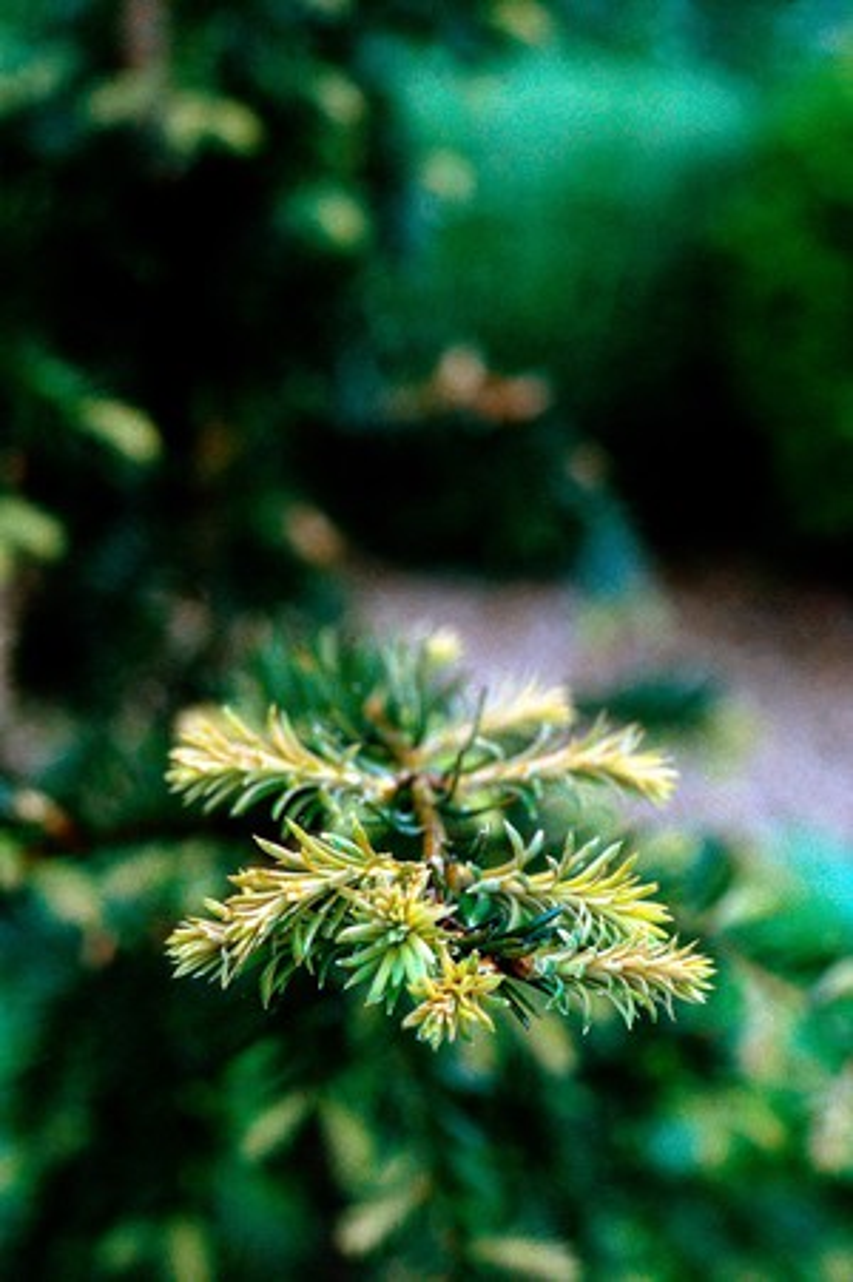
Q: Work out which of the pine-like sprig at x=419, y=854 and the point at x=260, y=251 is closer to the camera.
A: The pine-like sprig at x=419, y=854 is nearer the lens.
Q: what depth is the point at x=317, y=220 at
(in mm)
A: It's about 746 mm away.
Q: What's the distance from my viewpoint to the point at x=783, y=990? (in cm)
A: About 57.6 cm from the camera.
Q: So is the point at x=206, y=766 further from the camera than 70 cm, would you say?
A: no
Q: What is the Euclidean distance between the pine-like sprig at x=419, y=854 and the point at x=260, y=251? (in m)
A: ~0.321 m
